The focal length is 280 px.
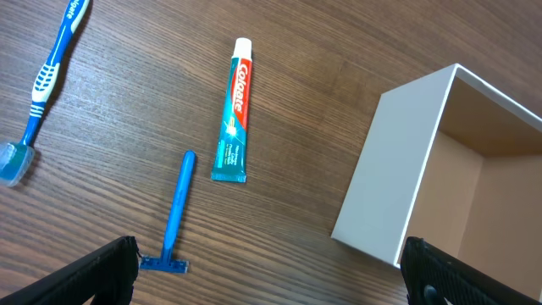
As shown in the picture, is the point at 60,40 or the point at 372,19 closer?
the point at 60,40

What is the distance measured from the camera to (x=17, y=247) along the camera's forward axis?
22.6 centimetres

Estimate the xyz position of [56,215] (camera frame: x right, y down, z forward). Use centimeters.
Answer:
(-18.6, 5.4, 23.5)

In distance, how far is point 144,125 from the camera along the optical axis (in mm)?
261

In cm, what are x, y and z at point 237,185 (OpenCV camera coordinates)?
(-3.4, 3.3, 28.1)

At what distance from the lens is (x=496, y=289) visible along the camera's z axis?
60mm

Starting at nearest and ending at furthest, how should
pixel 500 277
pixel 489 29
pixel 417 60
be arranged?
1. pixel 500 277
2. pixel 417 60
3. pixel 489 29

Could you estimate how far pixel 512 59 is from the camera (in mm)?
411

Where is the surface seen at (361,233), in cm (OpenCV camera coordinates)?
(8.4, 7.5, 25.8)

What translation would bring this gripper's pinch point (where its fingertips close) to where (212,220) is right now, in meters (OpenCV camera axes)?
(-0.057, 0.033, 0.176)

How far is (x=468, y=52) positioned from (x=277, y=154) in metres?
0.323

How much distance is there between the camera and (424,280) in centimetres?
8.1

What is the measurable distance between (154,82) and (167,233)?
0.144 m

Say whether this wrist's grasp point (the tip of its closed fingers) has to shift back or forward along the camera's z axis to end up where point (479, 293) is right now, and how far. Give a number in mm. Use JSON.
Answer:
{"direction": "back", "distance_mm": 35}

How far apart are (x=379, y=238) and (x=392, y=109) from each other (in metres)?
0.144

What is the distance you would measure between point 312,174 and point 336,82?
112mm

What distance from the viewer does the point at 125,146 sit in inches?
10.03

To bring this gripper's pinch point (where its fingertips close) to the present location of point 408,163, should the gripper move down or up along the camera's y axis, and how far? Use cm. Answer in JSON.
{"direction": "up", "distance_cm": 2.5}

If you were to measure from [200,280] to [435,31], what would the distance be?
16.78 inches

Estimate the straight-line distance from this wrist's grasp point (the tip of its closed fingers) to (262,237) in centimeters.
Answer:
19.6

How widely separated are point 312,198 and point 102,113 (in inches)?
8.87

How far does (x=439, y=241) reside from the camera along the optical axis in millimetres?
344

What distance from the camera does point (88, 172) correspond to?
24.5cm

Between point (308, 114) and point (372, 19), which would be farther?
point (372, 19)

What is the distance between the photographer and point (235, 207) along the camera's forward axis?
10.97 inches

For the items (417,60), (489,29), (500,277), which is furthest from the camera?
(489,29)

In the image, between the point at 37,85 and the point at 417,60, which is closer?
the point at 37,85
